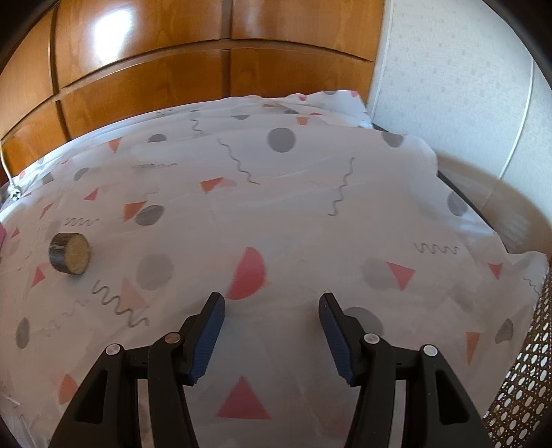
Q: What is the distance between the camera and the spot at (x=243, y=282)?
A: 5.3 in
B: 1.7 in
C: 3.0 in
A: A
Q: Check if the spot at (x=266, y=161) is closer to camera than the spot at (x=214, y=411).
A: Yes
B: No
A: B
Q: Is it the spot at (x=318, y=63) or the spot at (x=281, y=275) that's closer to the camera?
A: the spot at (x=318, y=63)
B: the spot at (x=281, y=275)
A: B
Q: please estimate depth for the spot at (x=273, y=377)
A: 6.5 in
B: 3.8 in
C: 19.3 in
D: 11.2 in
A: B
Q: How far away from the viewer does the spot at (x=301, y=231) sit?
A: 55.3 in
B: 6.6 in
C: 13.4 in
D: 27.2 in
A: B
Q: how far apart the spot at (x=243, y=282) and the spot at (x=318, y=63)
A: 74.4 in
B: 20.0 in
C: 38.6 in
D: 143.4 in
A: B
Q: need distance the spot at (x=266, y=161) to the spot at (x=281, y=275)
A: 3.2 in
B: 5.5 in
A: B
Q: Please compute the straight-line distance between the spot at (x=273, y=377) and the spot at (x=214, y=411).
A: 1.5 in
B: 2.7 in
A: A
